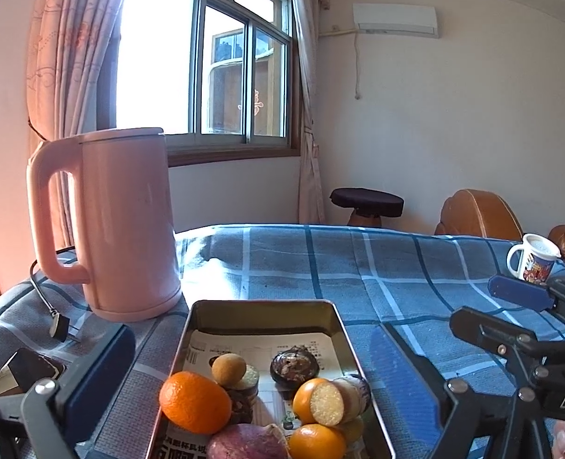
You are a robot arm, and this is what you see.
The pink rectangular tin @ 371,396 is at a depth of 17.7 centimeters.
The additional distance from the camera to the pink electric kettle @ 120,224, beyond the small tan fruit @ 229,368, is 8.8 centimeters.
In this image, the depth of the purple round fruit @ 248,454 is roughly 12.2 centimeters.
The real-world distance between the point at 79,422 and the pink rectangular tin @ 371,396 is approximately 18.9 centimeters.
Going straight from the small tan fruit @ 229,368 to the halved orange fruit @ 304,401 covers 6.3 centimeters.
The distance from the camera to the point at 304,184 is 252.1 centimeters.
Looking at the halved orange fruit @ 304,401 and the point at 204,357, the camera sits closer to the halved orange fruit @ 304,401.
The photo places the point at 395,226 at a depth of 252.9 centimeters.
